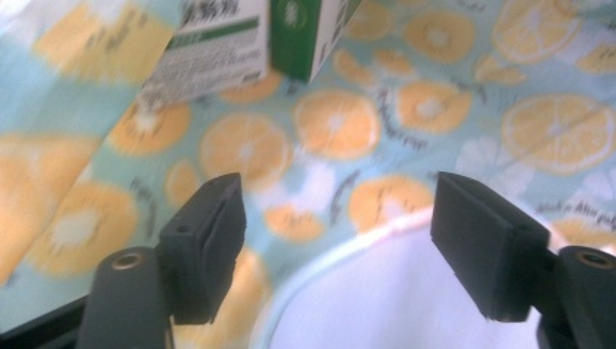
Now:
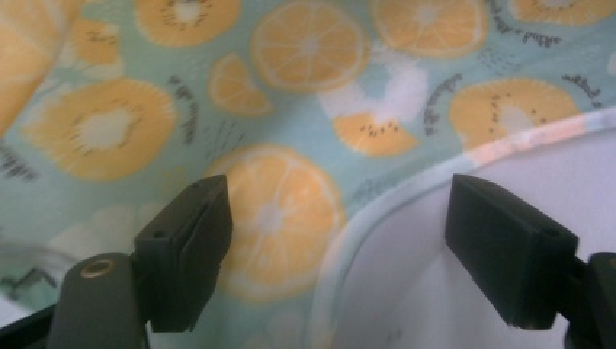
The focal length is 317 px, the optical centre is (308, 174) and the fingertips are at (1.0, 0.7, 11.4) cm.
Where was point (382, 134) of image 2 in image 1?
[299, 224]
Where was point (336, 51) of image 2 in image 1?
[266, 154]
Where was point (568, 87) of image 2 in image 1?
[430, 183]
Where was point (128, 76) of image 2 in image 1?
[96, 179]
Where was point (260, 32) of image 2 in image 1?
[207, 140]
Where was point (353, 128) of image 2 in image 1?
[278, 220]
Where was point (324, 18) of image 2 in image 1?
[257, 127]
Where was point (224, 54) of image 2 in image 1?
[177, 160]
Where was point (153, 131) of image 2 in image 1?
[118, 227]
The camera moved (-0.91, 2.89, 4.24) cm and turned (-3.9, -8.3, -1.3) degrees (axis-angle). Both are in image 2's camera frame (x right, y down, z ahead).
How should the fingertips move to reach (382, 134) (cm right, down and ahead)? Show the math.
In image 1: (299, 224)
Lens distortion: small
Corrected for the turn = (299, 224) rotated by (3.9, 8.3, 1.3) degrees = (344, 203)
Shift in y = 203 - 134 = 69 px
Pixels from centre = 203 - 174 = 29 px
Depth = (focal length · move down - pixels from centre · move ahead) / shift = (317 · 2.89 - 29 · 4.24) / 69 = (916.13 - 122.96) / 69 = 793.17 / 69 = 11.5 cm
Right of the camera = (x - centre x) · depth / focal length = (382 - 308) · 11.5 / 317 = 2.7 cm
Down from the camera = (y - centre y) · depth / focal length = (134 - 174) · 11.5 / 317 = -1.5 cm
Offset = (right, down, depth) - fingertips = (2.7, -1.5, 11.5) - (1.0, 0.7, 11.4) = (1.7, -2.2, 0.1) cm
Between the fingers? no
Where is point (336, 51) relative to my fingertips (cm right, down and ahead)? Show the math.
In image 1: (266, 154)
Lens distortion: small
Corrected for the turn = (266, 154) rotated by (3.9, 8.3, 1.3) degrees = (313, 132)
Shift in y = 132 - 51 = 81 px
Pixels from centre = 132 - 174 = -42 px
Depth = (focal length · move down - pixels from centre · move ahead) / shift = (317 · 2.89 - (-42) · 4.24) / 81 = (916.13 - (-178.08)) / 81 = 1094.21 / 81 = 13.5 cm
Right of the camera = (x - centre x) · depth / focal length = (336 - 308) · 13.5 / 317 = 1.2 cm
Down from the camera = (y - centre y) · depth / focal length = (51 - 174) · 13.5 / 317 = -5.2 cm
Offset = (right, down, depth) - fingertips = (1.2, -5.2, 13.5) - (1.0, 0.7, 11.4) = (0.2, -5.9, 2.1) cm
Between the fingers? no
